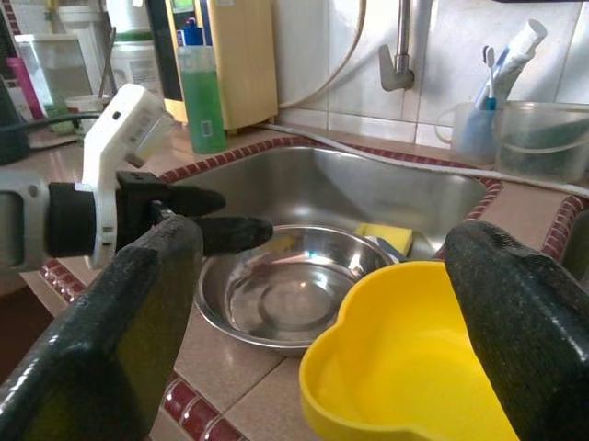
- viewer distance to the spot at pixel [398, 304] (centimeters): 20.4
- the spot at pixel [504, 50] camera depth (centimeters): 46.4
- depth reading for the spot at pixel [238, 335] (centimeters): 21.7
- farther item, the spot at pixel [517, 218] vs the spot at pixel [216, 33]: spot at pixel [216, 33]
